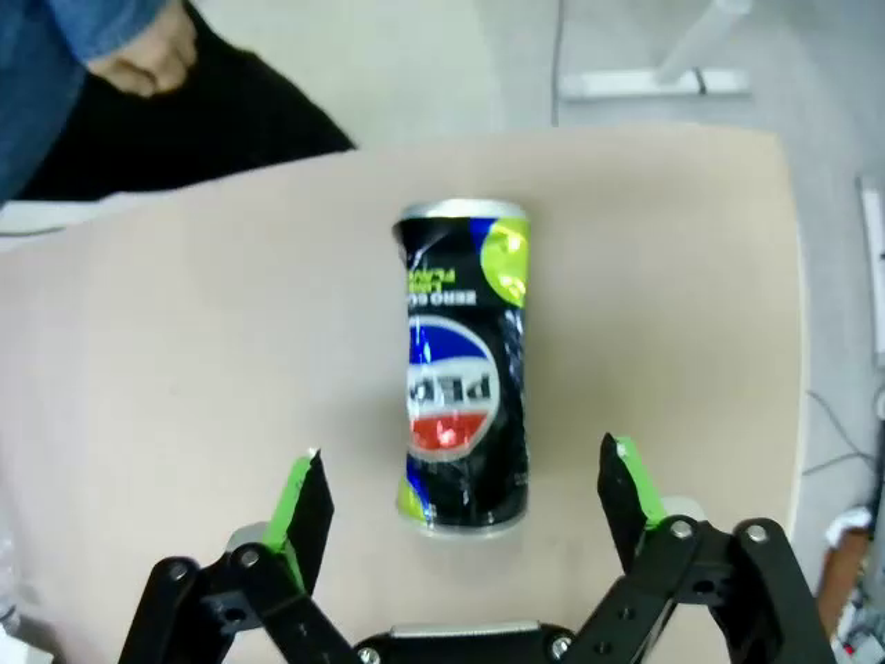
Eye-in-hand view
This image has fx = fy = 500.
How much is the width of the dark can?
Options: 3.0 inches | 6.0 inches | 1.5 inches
1.5 inches

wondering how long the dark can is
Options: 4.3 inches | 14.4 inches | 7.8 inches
4.3 inches

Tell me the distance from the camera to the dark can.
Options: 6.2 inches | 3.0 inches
6.2 inches

